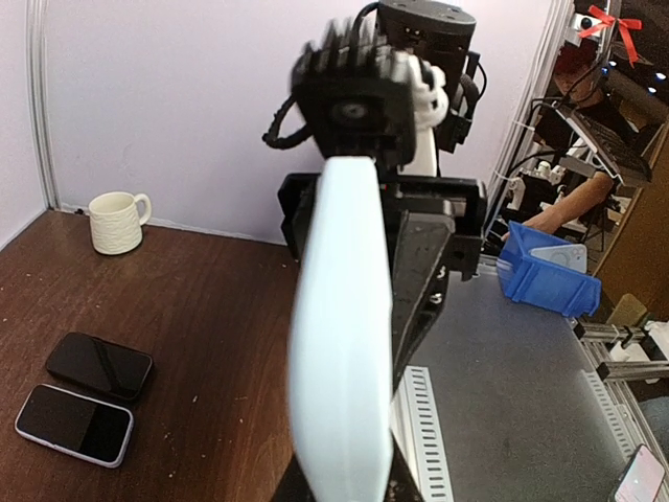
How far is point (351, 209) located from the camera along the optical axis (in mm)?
80

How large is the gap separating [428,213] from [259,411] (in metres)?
0.344

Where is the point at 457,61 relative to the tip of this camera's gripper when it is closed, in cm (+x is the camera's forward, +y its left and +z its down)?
(7.4, -6.2, -16.3)

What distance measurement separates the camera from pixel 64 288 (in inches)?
18.14

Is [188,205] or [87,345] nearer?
[87,345]

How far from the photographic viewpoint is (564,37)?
47.4cm

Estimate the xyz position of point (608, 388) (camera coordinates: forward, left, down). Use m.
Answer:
(0.505, -0.500, 0.240)

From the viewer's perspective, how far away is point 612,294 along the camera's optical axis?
93.90 inches

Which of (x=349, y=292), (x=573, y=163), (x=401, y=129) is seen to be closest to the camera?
(x=349, y=292)

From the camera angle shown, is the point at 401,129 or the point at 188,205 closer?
the point at 401,129

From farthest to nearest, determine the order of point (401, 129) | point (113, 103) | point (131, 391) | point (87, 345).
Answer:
point (113, 103), point (87, 345), point (131, 391), point (401, 129)

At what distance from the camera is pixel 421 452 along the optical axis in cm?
37.9

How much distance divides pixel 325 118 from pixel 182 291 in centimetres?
49.8

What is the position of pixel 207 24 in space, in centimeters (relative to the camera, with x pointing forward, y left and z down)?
(49.8, 24.2, -42.1)

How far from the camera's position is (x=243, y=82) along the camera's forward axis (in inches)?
22.22

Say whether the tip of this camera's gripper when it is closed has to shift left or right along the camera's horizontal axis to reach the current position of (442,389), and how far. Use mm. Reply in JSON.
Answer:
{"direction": "right", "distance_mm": 140}

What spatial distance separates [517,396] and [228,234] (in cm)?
63.2

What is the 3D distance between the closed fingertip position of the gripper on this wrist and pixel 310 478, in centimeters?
3.6

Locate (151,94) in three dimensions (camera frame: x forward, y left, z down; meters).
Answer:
(0.564, 0.374, -0.324)

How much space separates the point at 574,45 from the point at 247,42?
1.981 ft

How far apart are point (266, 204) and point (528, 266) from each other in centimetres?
54.2

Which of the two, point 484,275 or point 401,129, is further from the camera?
point 484,275

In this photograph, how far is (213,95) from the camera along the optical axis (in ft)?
1.887

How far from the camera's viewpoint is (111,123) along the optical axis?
58.9 cm

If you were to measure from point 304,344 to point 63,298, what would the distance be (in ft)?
1.930

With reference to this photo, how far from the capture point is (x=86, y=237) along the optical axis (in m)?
0.575

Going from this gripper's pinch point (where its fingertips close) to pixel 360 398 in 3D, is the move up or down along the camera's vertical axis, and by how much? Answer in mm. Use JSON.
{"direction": "up", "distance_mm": 29}
